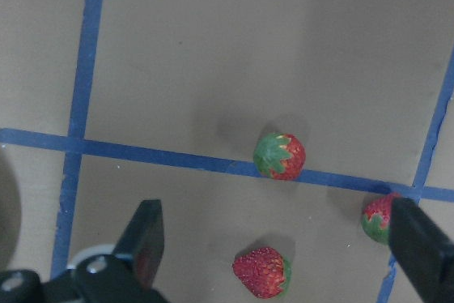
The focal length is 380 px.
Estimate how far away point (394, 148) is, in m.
0.268
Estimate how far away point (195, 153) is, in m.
0.247
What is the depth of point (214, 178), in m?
0.253
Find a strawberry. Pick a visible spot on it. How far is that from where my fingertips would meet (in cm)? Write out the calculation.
Where the fingertips would meet: at (275, 209), depth ≈ 15.9 cm
Strawberry: at (261, 270), depth ≈ 24.6 cm
Ahead = object depth - fingertip depth = 24.6 - 15.9 = 8.7 cm
Right of the fingertips ≈ -0.2 cm
Down from the fingertips ≈ 6.1 cm
Straight-line distance = √(ahead² + right² + down²) = √(8.7² + (-0.2)² + 6.1²) = 10.6 cm
